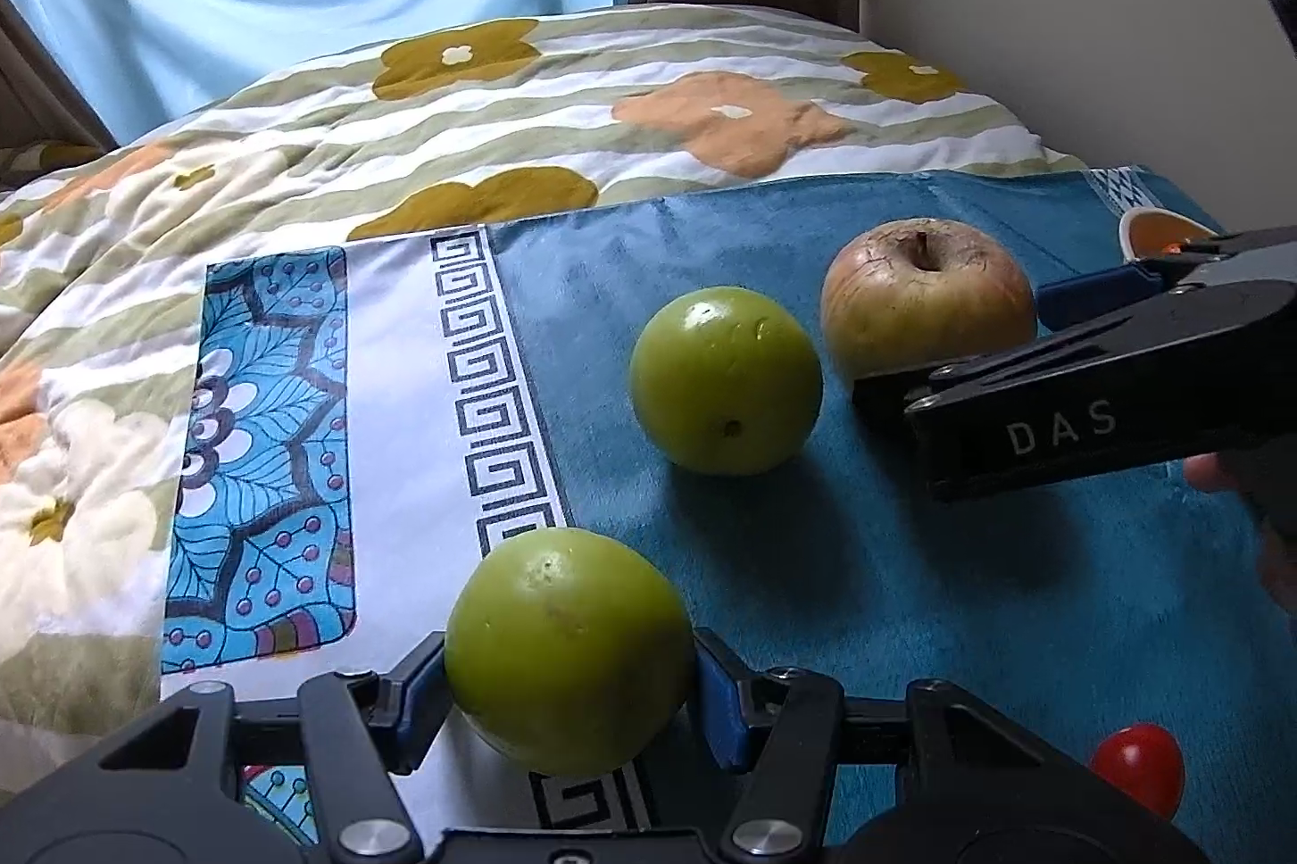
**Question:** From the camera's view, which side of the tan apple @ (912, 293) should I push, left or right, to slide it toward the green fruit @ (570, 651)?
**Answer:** right

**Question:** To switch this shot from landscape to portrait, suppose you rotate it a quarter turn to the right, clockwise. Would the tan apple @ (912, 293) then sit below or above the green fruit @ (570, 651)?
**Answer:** below

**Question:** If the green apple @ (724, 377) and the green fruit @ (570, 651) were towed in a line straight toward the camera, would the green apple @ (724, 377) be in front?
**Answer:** no

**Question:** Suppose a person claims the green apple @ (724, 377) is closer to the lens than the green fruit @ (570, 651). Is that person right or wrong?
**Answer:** wrong

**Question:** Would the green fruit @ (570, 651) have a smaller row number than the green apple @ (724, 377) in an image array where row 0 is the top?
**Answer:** no

